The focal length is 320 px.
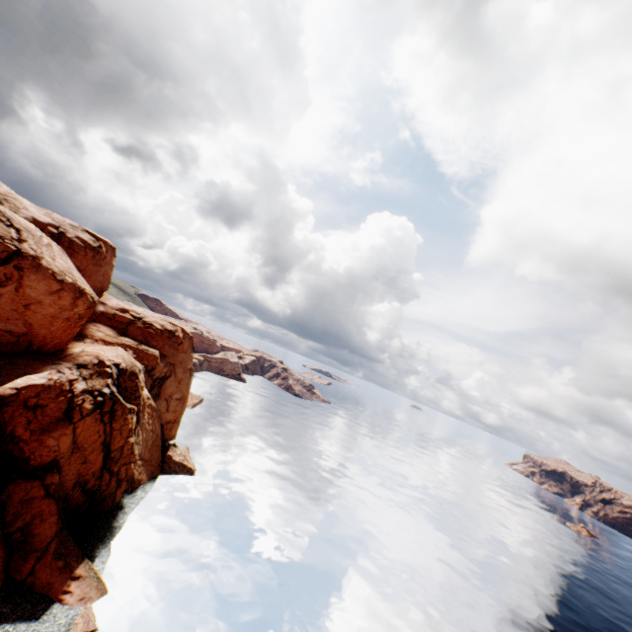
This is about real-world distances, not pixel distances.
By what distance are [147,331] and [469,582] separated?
64.4 m

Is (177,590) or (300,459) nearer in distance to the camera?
(177,590)

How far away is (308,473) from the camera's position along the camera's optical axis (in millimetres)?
65938

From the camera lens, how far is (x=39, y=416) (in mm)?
26703

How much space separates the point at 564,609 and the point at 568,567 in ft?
83.3

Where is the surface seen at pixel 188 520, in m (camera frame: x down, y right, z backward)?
(24.86, -15.52, -38.34)

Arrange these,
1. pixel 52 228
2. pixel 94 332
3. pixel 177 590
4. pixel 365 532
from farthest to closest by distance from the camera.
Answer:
pixel 365 532, pixel 94 332, pixel 52 228, pixel 177 590

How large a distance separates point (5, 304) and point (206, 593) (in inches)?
1294

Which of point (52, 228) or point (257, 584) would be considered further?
point (52, 228)

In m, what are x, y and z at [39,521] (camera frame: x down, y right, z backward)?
(16.44, -22.04, -25.23)

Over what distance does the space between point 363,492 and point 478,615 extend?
2799 centimetres

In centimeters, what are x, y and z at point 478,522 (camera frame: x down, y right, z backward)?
(4980, 3910, -7606)

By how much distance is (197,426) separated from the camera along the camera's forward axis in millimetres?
67938

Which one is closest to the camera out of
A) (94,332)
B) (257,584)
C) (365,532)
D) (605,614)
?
(257,584)

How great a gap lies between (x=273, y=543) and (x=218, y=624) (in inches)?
529

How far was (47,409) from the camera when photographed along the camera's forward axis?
89.4ft

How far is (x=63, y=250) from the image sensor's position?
37375 mm

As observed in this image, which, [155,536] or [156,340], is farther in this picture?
[156,340]

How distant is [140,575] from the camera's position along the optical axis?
28953 mm

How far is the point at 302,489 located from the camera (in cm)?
5797

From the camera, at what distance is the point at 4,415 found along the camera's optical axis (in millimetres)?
24703

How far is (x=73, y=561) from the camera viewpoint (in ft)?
85.0

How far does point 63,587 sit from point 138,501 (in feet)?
46.7
